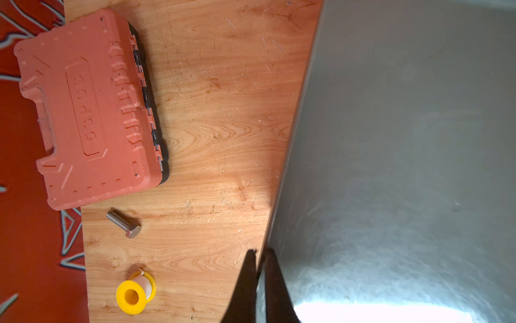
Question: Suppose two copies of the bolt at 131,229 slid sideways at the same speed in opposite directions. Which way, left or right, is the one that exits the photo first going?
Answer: left

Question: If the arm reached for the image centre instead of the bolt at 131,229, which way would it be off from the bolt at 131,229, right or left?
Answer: right

